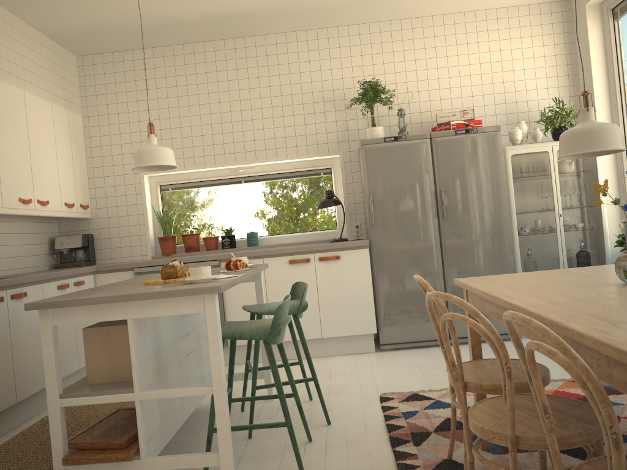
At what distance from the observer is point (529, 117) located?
490 centimetres

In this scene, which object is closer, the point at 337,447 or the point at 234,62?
the point at 337,447

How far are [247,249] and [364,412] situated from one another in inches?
91.1

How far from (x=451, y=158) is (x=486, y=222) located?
590mm

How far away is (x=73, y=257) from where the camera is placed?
4.79m

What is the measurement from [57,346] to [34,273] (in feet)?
7.09

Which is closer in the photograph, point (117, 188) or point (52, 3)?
point (52, 3)

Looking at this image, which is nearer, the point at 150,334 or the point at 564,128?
the point at 150,334

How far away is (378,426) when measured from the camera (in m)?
2.82

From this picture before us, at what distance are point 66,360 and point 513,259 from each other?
3.52 m

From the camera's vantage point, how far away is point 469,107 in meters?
4.93

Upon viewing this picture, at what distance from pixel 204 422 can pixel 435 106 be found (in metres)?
3.36

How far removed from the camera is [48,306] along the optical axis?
7.06ft

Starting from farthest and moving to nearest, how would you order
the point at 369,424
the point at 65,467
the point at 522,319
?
the point at 369,424, the point at 65,467, the point at 522,319

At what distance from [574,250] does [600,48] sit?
1.76m

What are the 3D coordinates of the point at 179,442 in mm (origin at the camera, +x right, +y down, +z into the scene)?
(-705, 1116, 2860)

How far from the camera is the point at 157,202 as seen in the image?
5.21 metres

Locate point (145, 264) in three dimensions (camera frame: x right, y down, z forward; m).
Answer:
(-1.38, 0.27, 4.47)

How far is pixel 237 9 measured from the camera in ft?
14.5

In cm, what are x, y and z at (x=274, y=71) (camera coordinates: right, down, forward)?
(-36, -147, 501)

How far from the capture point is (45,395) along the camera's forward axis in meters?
3.74

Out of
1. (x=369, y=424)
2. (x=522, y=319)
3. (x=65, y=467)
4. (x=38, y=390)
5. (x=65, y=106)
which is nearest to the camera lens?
(x=522, y=319)

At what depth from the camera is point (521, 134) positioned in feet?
14.7
